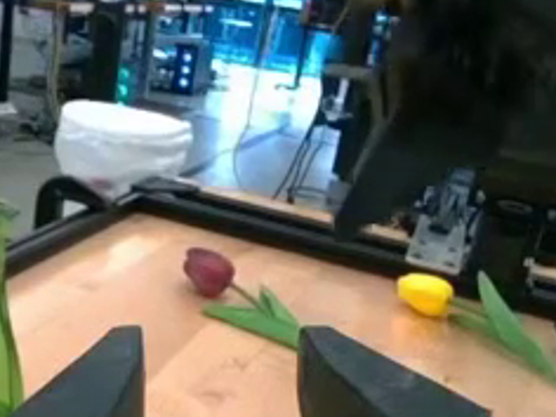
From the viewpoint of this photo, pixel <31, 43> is 5382 millimeters away.
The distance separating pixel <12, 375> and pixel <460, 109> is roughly 246 millimeters.
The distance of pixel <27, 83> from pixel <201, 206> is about 5052 millimeters.
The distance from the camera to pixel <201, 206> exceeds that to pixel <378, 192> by 495 millimeters.
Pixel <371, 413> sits 81 millimeters from the camera.
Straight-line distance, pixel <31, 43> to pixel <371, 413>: 5726 millimeters.
